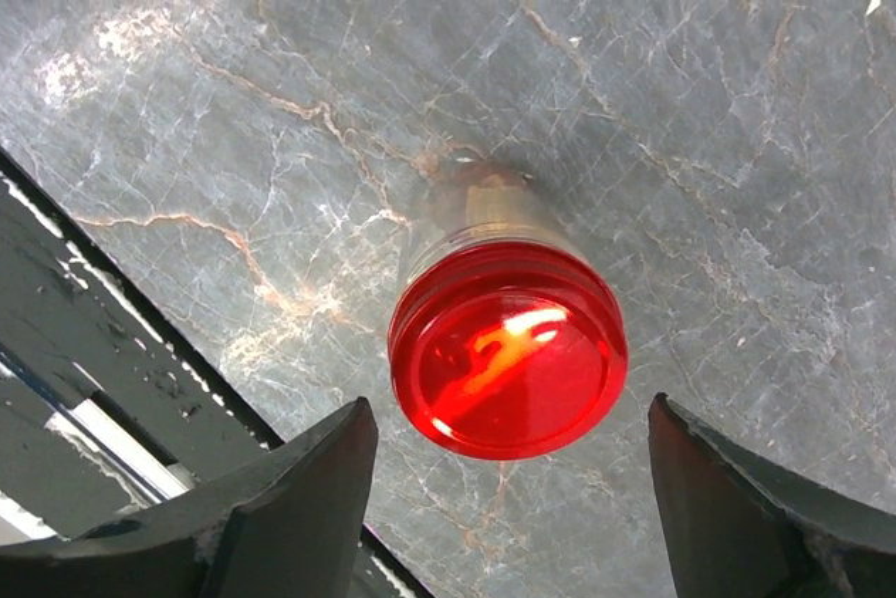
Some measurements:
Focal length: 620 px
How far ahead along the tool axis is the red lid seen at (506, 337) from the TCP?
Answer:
About 1.5 centimeters.
